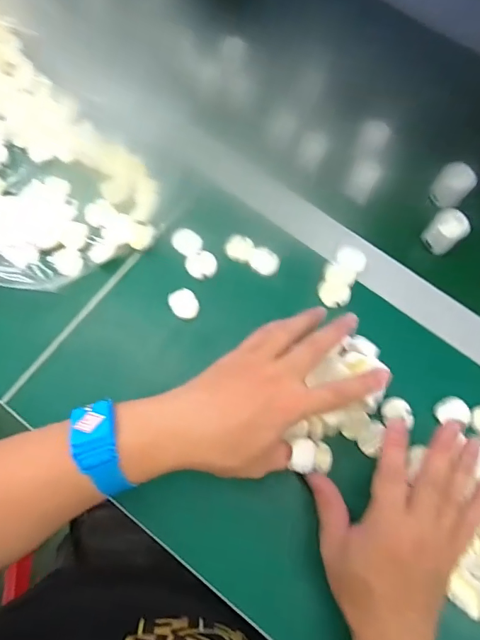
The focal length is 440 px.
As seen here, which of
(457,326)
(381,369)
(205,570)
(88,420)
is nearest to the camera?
(88,420)

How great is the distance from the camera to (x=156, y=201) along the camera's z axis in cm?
43.9

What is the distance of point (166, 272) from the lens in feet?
1.382

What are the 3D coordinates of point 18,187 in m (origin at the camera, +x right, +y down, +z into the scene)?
(-0.227, -0.135, 0.449)

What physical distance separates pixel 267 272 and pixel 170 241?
0.099 metres

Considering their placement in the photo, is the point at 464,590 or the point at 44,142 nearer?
the point at 464,590

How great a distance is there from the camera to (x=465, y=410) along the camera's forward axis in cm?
38.5

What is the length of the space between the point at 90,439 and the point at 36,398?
0.495 feet

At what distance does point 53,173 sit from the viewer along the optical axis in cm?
46.1

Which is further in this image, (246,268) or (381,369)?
(246,268)

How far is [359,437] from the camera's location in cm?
37.8

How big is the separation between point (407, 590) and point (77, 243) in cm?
40.1

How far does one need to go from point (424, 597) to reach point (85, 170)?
47.2 centimetres

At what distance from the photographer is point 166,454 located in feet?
0.967

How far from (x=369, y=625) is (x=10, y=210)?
1.555ft

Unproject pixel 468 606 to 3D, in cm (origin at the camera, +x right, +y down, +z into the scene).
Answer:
(18.1, 22.7, 34.8)

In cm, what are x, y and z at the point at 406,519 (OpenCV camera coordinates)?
(11.5, 13.8, 30.5)

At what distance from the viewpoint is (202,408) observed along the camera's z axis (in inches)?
11.90

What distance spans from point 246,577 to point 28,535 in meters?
0.182

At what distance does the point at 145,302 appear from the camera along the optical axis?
417 mm

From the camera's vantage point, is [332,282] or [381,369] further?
[332,282]

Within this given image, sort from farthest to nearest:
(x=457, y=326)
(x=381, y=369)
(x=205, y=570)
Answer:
(x=457, y=326), (x=205, y=570), (x=381, y=369)

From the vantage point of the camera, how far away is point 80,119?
47.4 cm
